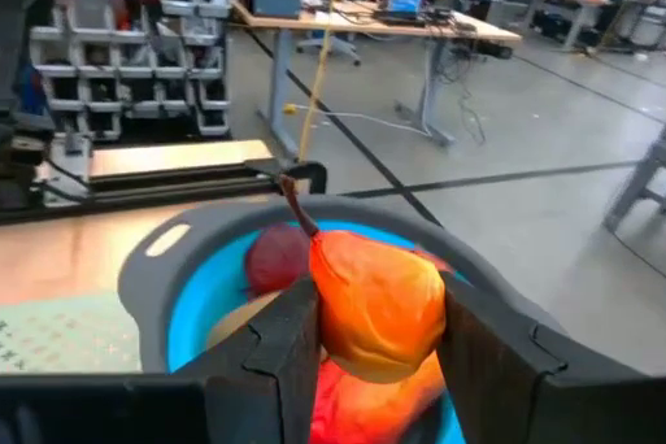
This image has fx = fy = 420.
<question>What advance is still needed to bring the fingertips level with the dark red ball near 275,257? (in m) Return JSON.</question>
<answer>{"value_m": 0.119}</answer>
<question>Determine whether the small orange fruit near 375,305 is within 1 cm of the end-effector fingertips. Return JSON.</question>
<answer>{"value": false}</answer>
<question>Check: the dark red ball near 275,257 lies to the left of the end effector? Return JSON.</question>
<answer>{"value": true}</answer>
